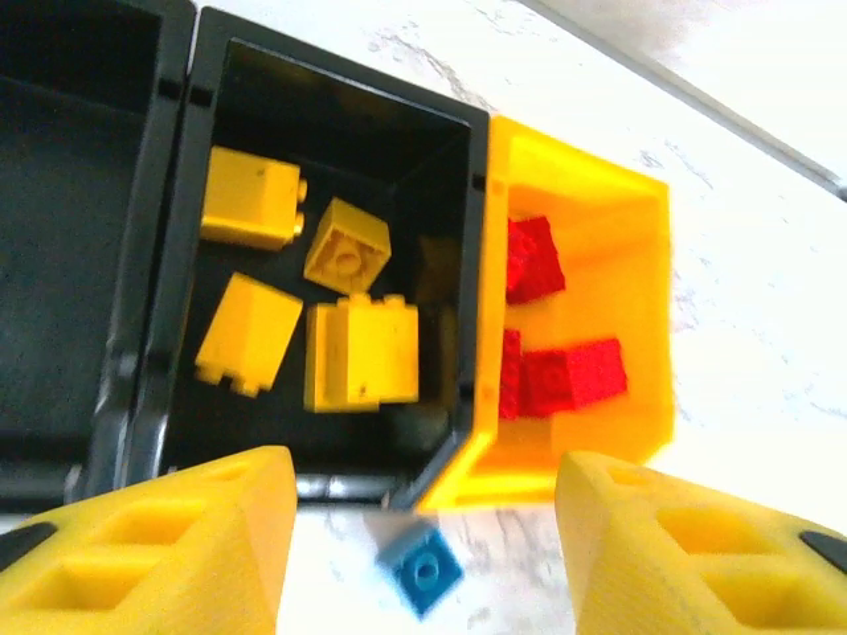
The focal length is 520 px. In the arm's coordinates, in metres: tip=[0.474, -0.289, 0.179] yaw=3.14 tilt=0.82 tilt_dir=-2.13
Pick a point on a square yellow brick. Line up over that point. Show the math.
Square yellow brick: at (360, 340)
Spot straight below the gripper: (251, 424)
Error right in the picture ≈ 0.031 m
Error up in the picture ≈ 0.037 m
Picture right, in the arm's axes = (cos(yaw), sin(yaw)) = (cos(3.14), sin(3.14)) = (-1.000, 0.002)
Picture up, in the arm's axes = (-sin(yaw), cos(yaw)) = (-0.002, -1.000)
Move = error right · picture right + error up · picture up = 0.031 · (-1.000, 0.002) + 0.037 · (-0.002, -1.000) = (-0.031, -0.037) m
New position = tip + move = (0.474, -0.289) + (-0.031, -0.037) = (0.443, -0.326) m
Distance to move = √((-0.031)² + (-0.037)²) = 0.048 m
Lined up before moving (within 0.02 m)? 0.048 ≥ 0.02, so no
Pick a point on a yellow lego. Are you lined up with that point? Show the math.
Yellow lego: at (245, 343)
Spot straight below the gripper: (251, 424)
Error right in the picture ≈ -0.010 m
Error up in the picture ≈ 0.035 m
Picture right, in the arm's axes = (cos(yaw), sin(yaw)) = (cos(3.14), sin(3.14)) = (-1.000, 0.002)
Picture up, in the arm's axes = (-sin(yaw), cos(yaw)) = (-0.002, -1.000)
Move = error right · picture right + error up · picture up = -0.010 · (-1.000, 0.002) + 0.035 · (-0.002, -1.000) = (0.010, -0.035) m
New position = tip + move = (0.474, -0.289) + (0.010, -0.035) = (0.484, -0.324) m
Distance to move = √(0.010² + (-0.035)²) = 0.036 m
Lined up (within 0.02 m)? 0.036 ≥ 0.02, so no
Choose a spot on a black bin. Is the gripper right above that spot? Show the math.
Black bin: at (377, 142)
Spot straight below the gripper: (251, 424)
Error right in the picture ≈ 0.043 m
Error up in the picture ≈ 0.133 m
Picture right, in the arm's axes = (cos(yaw), sin(yaw)) = (cos(3.14), sin(3.14)) = (-1.000, 0.002)
Picture up, in the arm's axes = (-sin(yaw), cos(yaw)) = (-0.002, -1.000)
Move = error right · picture right + error up · picture up = 0.043 · (-1.000, 0.002) + 0.133 · (-0.002, -1.000) = (-0.043, -0.133) m
New position = tip + move = (0.474, -0.289) + (-0.043, -0.133) = (0.431, -0.422) m
Distance to move = √((-0.043)² + (-0.133)²) = 0.140 m
Lined up (within 0.02 m)? 0.140 ≥ 0.02, so no
